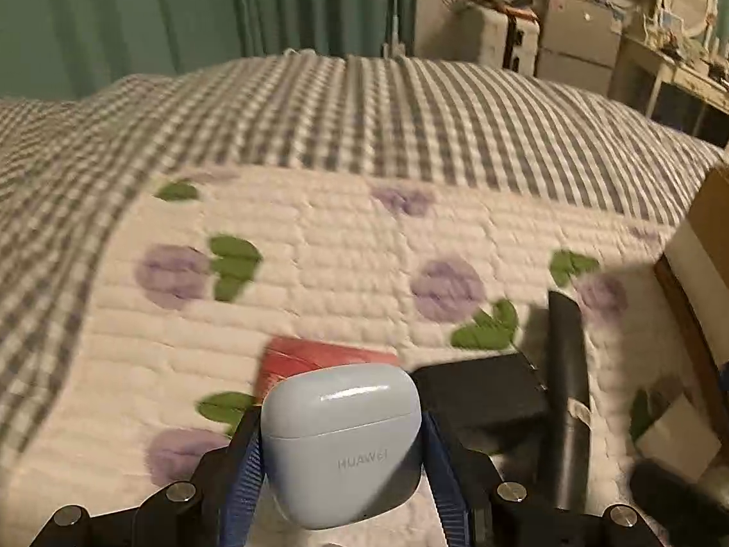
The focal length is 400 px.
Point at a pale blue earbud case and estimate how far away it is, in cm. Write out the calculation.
Location: (343, 443)
Endpoints: (262, 461), (420, 429)
Apparent size = sqrt((420 - 262)**2 + (461 - 429)**2) = 161 px
Physical size ~ 4.6 cm
Distance from the camera = focal length * physical size / apparent size = 400 * 4.6 / 161 = 11.4 cm
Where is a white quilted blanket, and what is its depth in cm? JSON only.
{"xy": [334, 263], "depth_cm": 23.5}
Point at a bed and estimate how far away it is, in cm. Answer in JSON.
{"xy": [295, 135], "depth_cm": 29.1}
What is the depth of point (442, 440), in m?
0.100
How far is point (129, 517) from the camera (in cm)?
7.0
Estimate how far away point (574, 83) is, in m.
1.373
